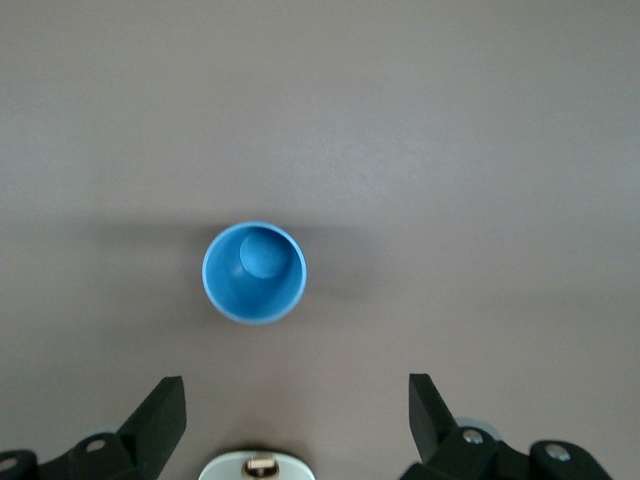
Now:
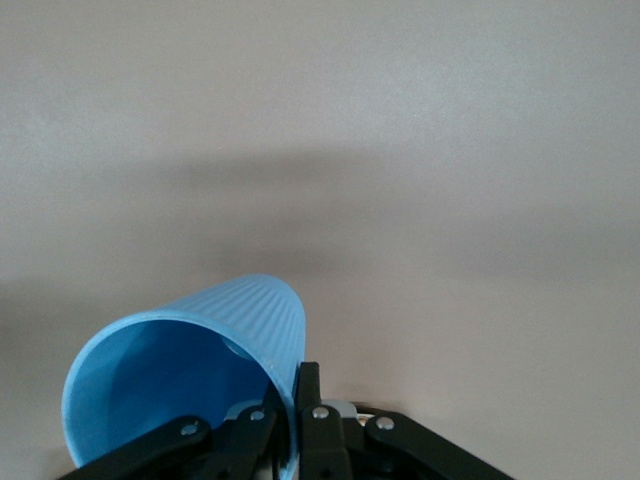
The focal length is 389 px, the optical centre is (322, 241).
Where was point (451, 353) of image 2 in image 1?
[354, 387]
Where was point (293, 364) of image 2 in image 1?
on the gripper
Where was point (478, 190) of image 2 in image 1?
[381, 225]
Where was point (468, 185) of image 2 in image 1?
[372, 219]
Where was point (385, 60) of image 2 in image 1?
[300, 98]
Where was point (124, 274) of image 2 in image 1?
[5, 290]
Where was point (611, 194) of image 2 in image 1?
[496, 237]
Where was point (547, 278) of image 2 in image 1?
[443, 313]
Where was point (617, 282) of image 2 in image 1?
[504, 319]
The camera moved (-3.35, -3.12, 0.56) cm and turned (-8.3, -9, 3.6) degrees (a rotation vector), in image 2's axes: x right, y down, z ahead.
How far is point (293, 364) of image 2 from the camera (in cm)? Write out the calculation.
Match in image 1: it moves with the camera, so can't triangulate
Estimated depth ≈ 14.6 cm
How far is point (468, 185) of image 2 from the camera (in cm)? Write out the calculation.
Match in image 1: (372, 219)
Lens distortion: small
Corrected for the turn = (372, 219) rotated by (8.3, 9, -3.6) degrees = (434, 154)
Disparity in x = 434 - 468 = -34 px
Pixels from centre = 434 - 322 = 112 px
Depth = (focal length * move right - pixels from centre * move ahead) / disparity = (389 * (-3.35) - 112 * 0.56) / (-34) = (-1303.15 - 62.72) / (-34) = -1365.87 / (-34) = 40.2 cm
